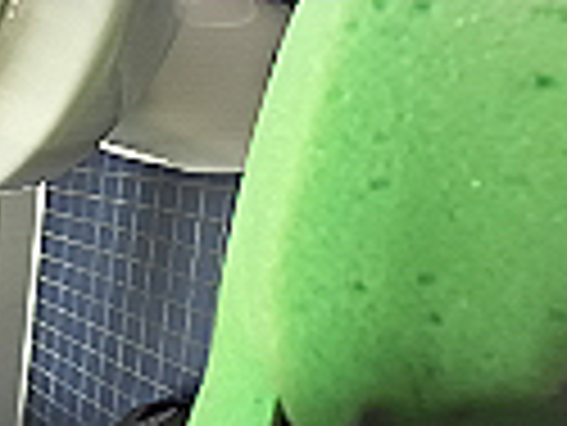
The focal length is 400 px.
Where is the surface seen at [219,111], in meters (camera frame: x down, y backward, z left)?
(-0.108, -0.417, 0.068)

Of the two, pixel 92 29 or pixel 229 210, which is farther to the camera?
pixel 229 210

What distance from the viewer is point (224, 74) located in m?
0.40

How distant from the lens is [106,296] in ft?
2.44

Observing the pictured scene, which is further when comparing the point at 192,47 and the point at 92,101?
the point at 192,47

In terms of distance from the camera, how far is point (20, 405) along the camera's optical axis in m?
0.87

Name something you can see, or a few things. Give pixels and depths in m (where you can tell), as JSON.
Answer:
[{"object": "blue small-tiled floor", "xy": [133, 305], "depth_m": 0.710}, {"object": "sponge", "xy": [451, 206]}]

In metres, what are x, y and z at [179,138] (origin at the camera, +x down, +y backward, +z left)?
(-0.081, -0.420, 0.113)

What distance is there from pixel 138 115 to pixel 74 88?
0.16 m

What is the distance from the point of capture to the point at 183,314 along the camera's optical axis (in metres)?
0.66

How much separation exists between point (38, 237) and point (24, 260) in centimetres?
5.8

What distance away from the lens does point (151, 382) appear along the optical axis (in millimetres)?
688

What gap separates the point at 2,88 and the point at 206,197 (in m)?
0.45

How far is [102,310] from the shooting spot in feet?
2.46

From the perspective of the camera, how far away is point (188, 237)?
2.140 ft

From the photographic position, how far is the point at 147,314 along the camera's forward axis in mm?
693

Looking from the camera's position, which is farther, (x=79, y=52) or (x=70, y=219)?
(x=70, y=219)

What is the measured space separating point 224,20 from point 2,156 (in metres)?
0.25
